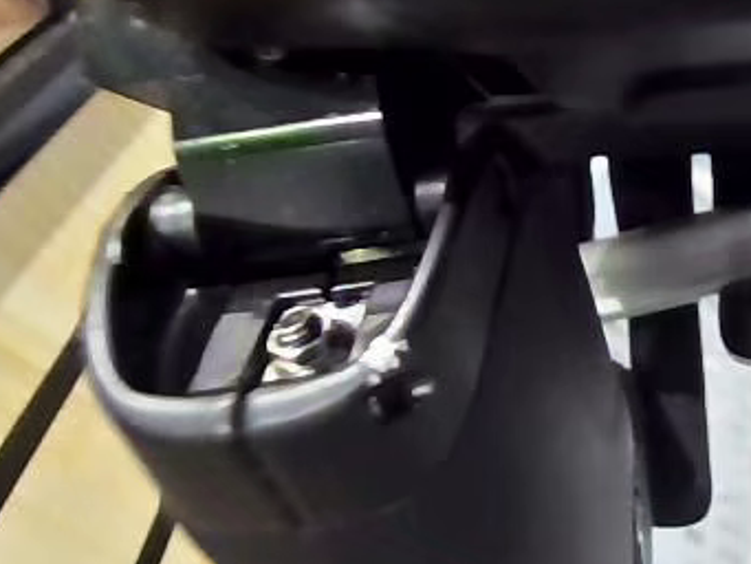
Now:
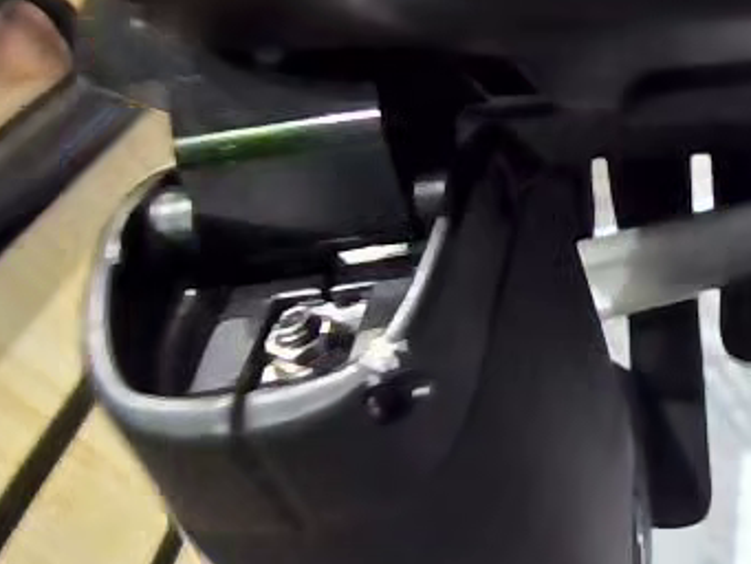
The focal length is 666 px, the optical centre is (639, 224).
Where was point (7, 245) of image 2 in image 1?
out of view
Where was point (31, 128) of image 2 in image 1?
[8, 75]
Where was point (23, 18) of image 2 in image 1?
out of view
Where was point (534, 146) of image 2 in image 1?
on the gripper
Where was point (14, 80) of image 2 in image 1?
out of view
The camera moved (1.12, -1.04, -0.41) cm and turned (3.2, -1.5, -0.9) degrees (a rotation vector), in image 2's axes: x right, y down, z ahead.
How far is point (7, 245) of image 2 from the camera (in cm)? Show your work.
Same point in image 1: out of view, so can't triangulate
Depth by eye ≈ 31.8 cm
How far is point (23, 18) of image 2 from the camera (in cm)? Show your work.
Same point in image 1: out of view, so can't triangulate
Depth by eye ≈ 34.2 cm
